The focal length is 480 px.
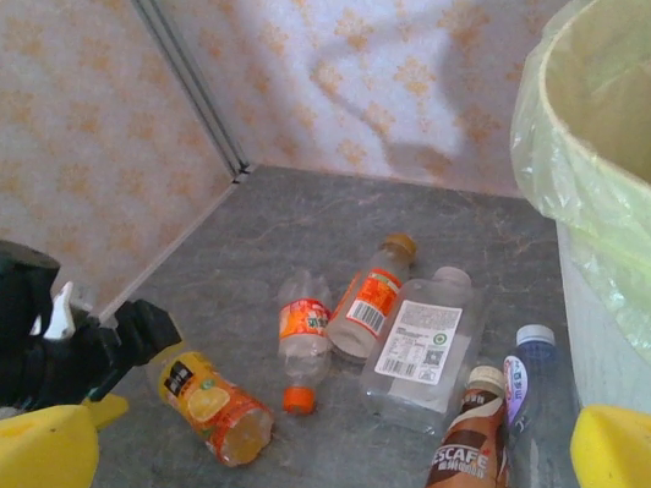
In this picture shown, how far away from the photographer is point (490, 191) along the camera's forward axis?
2.048 feet

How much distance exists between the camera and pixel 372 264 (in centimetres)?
52.4

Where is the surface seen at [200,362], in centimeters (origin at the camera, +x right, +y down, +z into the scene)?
(-13.4, 12.7, 51.0)

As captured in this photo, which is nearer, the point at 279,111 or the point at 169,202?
the point at 279,111

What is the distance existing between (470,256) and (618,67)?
0.300 metres

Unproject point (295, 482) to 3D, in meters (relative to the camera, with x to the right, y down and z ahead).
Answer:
(-0.028, 0.219, 0.436)

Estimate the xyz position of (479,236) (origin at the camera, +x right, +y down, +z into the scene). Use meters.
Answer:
(0.186, -0.009, 0.576)

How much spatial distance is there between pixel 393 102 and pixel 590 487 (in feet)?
1.927

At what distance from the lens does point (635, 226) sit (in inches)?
6.56

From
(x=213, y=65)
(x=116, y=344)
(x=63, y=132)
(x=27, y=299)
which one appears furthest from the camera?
(x=213, y=65)

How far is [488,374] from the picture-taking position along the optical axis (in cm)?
41.6

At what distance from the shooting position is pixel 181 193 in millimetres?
880

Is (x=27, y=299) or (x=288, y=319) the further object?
(x=288, y=319)

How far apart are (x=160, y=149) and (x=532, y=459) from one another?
72.9cm

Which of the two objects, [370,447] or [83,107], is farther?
[83,107]

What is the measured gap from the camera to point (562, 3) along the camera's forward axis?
43.0 cm

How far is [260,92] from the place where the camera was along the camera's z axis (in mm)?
773

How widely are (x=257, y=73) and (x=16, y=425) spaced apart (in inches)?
28.59

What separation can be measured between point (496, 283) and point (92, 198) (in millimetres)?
617

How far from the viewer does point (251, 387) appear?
531mm

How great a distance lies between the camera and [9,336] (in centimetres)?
35.3

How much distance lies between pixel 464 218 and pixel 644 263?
0.441m

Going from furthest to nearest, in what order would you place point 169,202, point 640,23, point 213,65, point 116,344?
point 169,202 → point 213,65 → point 116,344 → point 640,23
